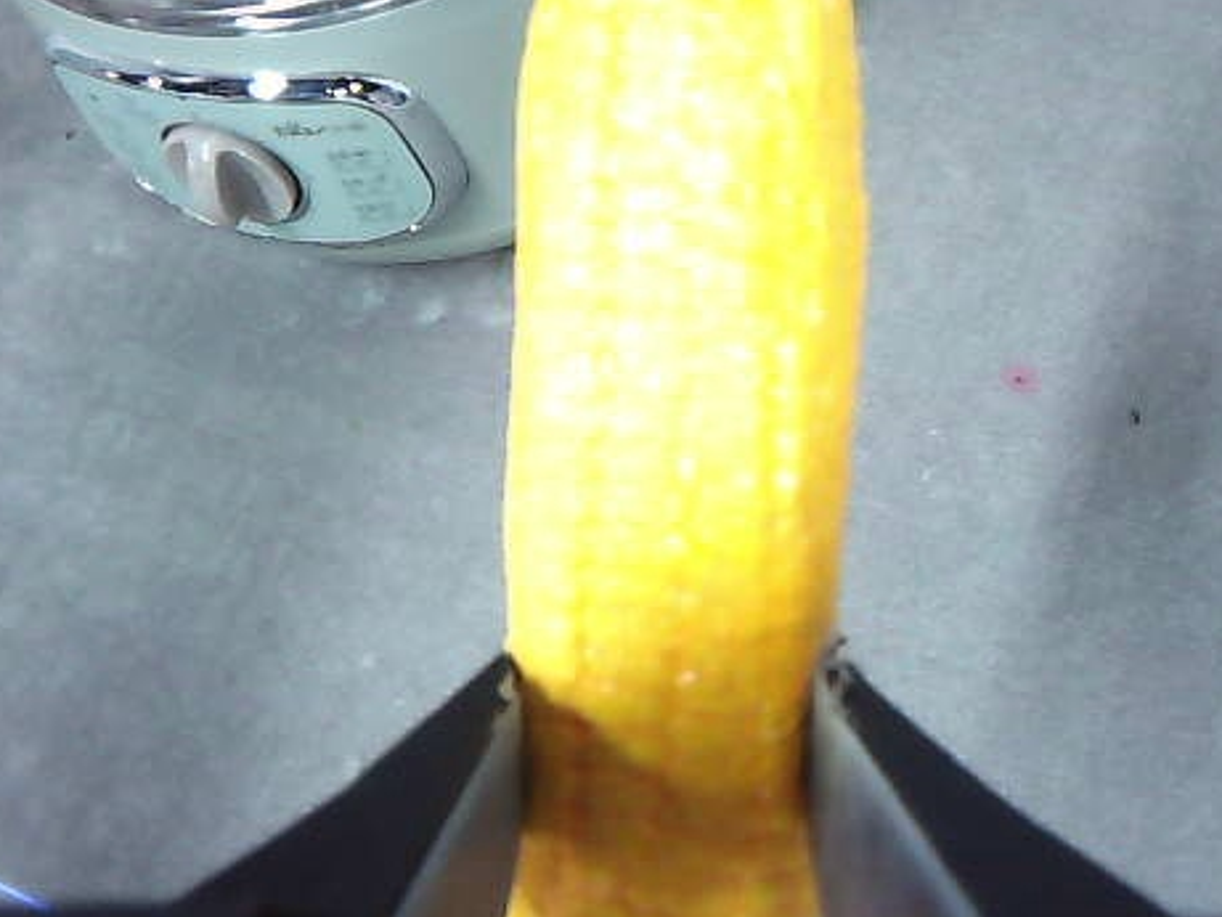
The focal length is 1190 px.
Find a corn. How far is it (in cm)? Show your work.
Pixel: (685, 390)
Endpoints: (510, 423), (851, 435)
Apparent size = √((851 - 510)² + (435 - 423)²) = 341 px
Real size ≈ 3.4 cm
Depth = focal length · real size / apparent size = 1190 · 3.4 / 341 = 11.9 cm
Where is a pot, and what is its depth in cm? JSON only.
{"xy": [266, 62], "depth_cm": 31.1}
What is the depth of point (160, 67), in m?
0.319
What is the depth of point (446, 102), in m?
0.330
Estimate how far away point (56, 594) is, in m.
0.398
